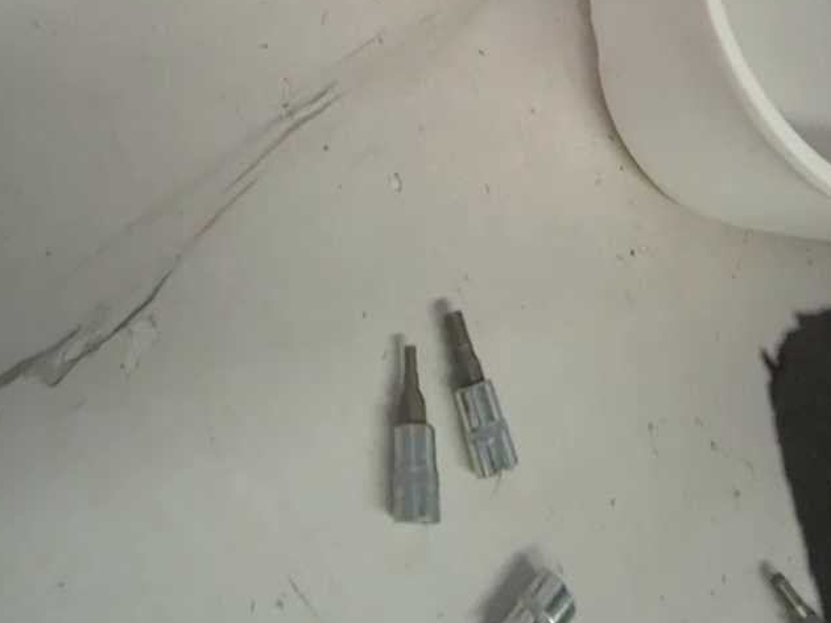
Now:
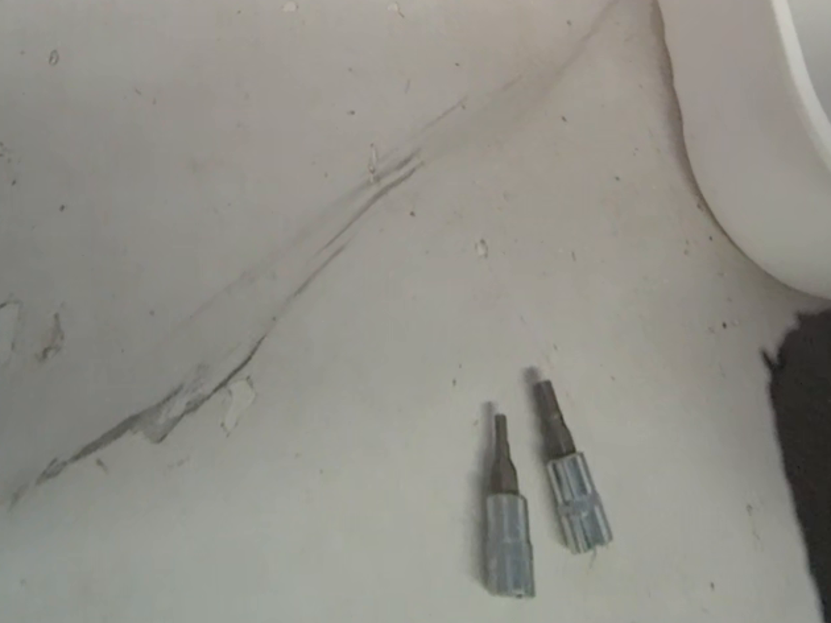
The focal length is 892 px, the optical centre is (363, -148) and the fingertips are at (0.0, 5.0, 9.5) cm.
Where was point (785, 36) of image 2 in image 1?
out of view
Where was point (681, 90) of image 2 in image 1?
[598, 24]
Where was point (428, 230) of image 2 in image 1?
[341, 164]
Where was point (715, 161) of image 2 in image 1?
[629, 95]
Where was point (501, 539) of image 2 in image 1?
[408, 468]
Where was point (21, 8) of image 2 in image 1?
out of view
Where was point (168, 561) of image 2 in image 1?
[63, 505]
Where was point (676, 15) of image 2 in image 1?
out of view
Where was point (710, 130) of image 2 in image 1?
[625, 64]
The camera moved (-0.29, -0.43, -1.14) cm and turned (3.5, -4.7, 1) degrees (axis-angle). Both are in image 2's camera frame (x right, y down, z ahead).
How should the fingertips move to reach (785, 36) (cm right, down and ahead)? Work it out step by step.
Same point in image 1: out of view, so can't triangulate
Depth by eye ≈ 24.1 cm
Right of the camera ≈ 11.4 cm
Down from the camera ≈ 4.7 cm
Offset = (right, down, depth) − fingertips = (11.4, 4.7, 24.1) − (0.0, 5.0, 9.5) = (11.4, -0.3, 14.6) cm
Would closing now pinch that exact spot? no
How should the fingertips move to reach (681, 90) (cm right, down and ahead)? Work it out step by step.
Same point in image 1: (598, 24)
Lens distortion: small
Corrected for the turn = (598, 24) rotated by (-3.5, 4.7, -1) degrees = (686, 82)
Shift in y = 82 − 90 = -8 px, too small to triangulate
Depth by eye ≈ 29.2 cm
Right of the camera ≈ 10.4 cm
Down from the camera ≈ 7.3 cm
Offset = (right, down, depth) − fingertips = (10.4, 7.3, 29.2) − (0.0, 5.0, 9.5) = (10.4, 2.3, 19.7) cm
Would closing now pinch that exact spot? no
